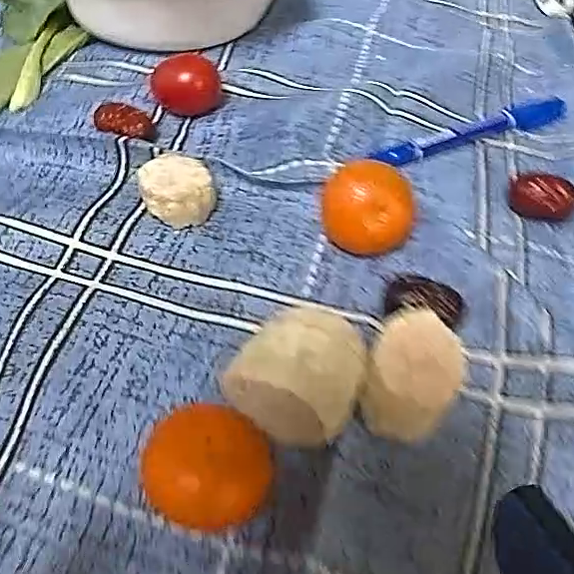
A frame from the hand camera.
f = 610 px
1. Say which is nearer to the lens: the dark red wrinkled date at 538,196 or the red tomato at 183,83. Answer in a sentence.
In this photo, of the dark red wrinkled date at 538,196 and the red tomato at 183,83, the one closer to the camera is the dark red wrinkled date.
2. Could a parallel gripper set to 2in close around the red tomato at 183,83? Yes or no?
Yes
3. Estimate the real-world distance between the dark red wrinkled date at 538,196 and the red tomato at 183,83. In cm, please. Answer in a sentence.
The 3D distance between the dark red wrinkled date at 538,196 and the red tomato at 183,83 comes to 16.0cm.
